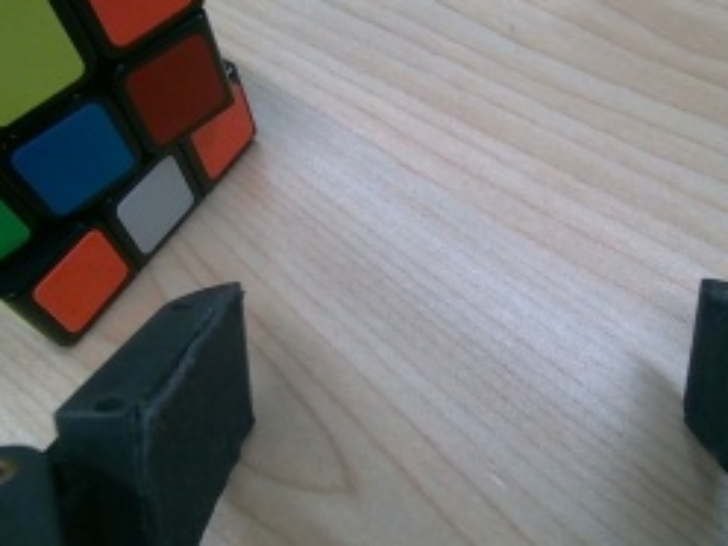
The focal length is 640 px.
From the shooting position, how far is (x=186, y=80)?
0.095 metres

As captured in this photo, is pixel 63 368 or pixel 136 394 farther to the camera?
pixel 63 368

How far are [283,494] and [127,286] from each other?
44 mm

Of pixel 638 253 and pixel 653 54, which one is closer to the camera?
pixel 638 253

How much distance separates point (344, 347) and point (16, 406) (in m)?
0.055

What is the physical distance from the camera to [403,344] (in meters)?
0.110

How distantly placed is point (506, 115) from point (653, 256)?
0.043m

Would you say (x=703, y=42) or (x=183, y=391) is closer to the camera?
(x=183, y=391)

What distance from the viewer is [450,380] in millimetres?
106

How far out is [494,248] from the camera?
0.389ft

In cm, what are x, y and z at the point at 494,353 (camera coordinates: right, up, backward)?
(2.2, -1.4, -10.8)

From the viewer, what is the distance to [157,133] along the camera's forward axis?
0.096 m

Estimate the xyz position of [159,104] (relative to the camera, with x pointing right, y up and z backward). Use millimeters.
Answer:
(-29, 24, -94)

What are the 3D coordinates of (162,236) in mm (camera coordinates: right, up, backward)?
(-37, 7, -121)

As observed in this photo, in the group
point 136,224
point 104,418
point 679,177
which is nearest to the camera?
point 104,418

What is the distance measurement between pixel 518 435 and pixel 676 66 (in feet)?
0.310

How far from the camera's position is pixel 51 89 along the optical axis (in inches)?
3.21

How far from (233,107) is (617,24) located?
9.5cm

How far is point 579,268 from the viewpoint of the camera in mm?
115

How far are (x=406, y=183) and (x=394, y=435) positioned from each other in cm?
5.1

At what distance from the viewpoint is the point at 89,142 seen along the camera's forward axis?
0.088 m

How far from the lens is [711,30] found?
0.474 ft

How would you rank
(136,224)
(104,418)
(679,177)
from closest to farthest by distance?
1. (104,418)
2. (136,224)
3. (679,177)
